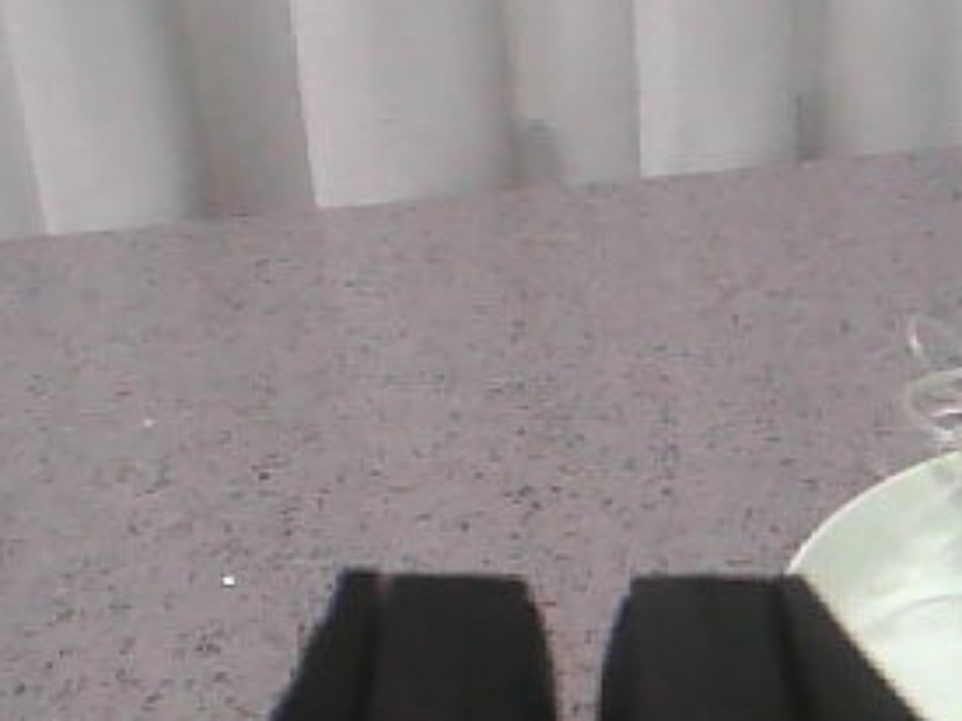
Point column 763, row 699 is seven inches above the work surface.
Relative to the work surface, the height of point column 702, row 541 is zero inches.
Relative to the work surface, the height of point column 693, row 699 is seven inches.
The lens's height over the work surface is nine inches.
